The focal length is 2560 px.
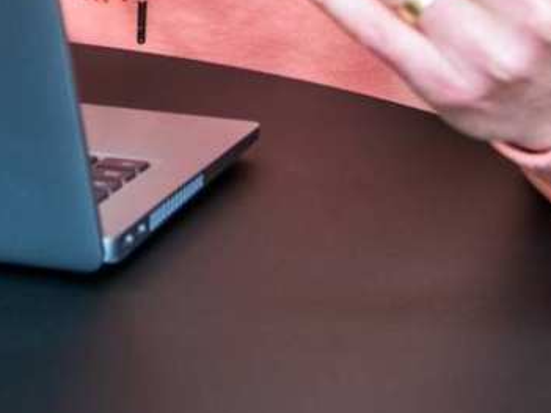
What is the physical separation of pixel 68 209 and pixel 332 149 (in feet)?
0.92

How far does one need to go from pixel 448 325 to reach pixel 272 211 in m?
0.17

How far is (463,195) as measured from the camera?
123 cm

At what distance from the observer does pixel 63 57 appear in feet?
3.29

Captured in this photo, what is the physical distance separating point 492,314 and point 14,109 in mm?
207

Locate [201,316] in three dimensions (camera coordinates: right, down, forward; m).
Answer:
(-0.03, 0.04, 1.02)

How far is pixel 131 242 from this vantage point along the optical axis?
109 cm

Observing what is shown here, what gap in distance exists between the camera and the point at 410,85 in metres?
1.04

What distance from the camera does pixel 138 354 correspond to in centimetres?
98

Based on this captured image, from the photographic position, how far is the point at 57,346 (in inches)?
38.6

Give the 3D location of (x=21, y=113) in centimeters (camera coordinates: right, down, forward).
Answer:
(-10, -4, 101)

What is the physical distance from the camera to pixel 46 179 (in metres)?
1.03

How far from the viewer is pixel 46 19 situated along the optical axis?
0.99 metres

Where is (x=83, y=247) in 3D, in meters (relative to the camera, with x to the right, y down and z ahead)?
(-0.08, 0.02, 1.05)

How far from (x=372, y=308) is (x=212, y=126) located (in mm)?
238

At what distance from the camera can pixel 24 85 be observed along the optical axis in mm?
1009

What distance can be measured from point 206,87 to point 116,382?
49cm
